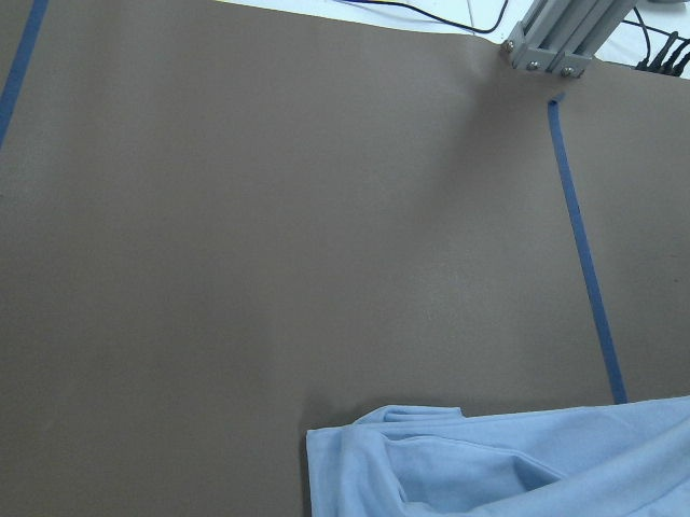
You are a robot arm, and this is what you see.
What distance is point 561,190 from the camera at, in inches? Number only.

15.2

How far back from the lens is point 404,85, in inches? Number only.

15.6

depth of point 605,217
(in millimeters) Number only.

384

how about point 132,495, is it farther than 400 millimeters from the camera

No

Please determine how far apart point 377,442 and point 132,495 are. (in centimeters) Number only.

12.7

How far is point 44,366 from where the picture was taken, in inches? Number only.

10.3

